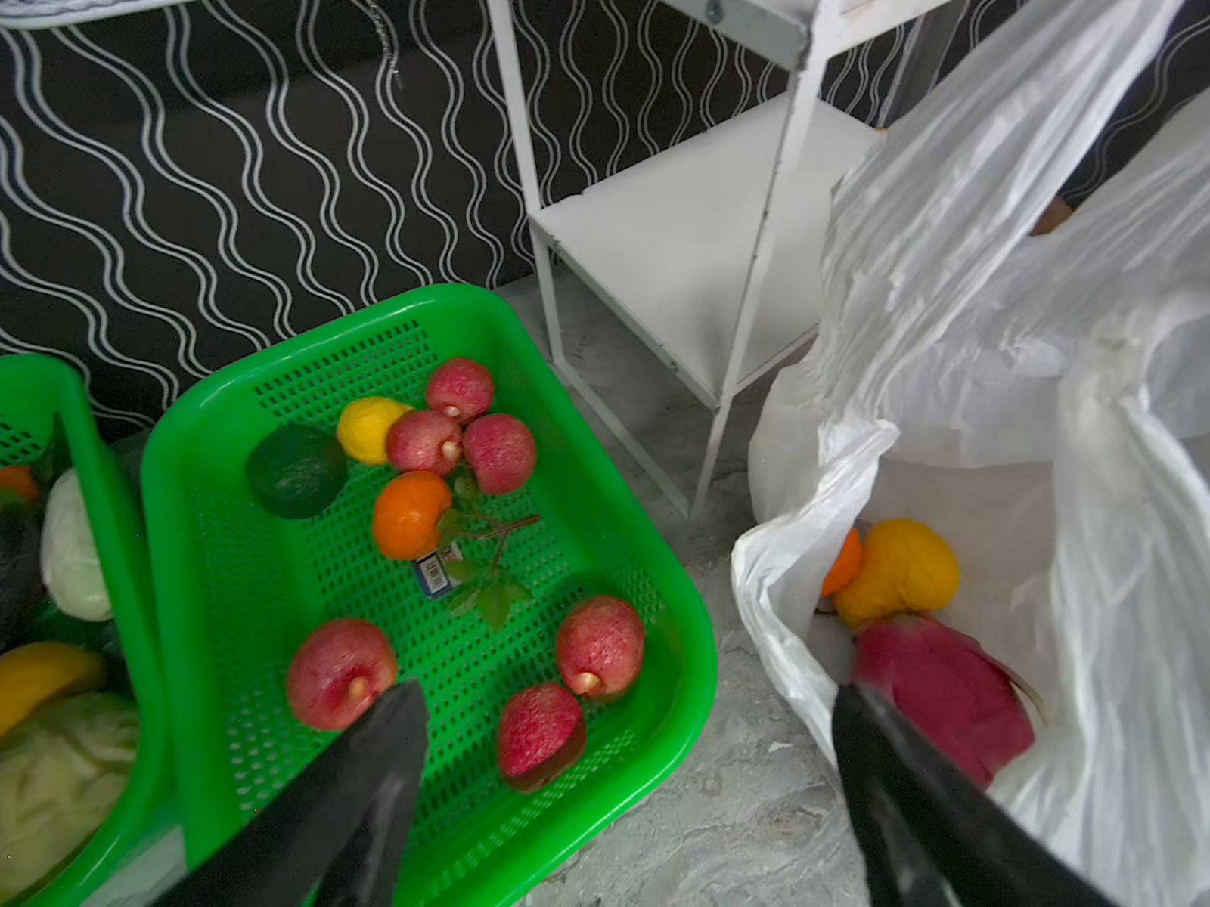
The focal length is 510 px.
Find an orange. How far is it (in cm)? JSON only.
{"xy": [415, 499], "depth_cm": 36.6}
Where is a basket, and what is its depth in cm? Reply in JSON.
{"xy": [254, 574], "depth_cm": 35.1}
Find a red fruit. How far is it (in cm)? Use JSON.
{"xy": [345, 663], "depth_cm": 30.6}
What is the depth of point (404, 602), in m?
0.376
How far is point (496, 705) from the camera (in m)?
0.344
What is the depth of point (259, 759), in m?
0.268
